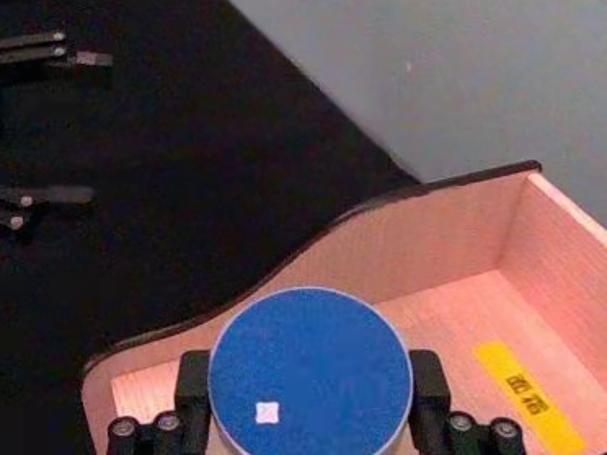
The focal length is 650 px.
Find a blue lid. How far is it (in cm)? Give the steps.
Location: (310, 367)
Edge pixels: (209, 382), (412, 382)
Size in pixels = 412 − 209 = 203 px
Physical size ≈ 4.6 cm
Depth = focal length × physical size / size in pixels = 650 × 4.6 / 203 = 14.7 cm
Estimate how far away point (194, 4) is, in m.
0.736
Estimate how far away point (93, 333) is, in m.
0.355
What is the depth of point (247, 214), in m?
0.442
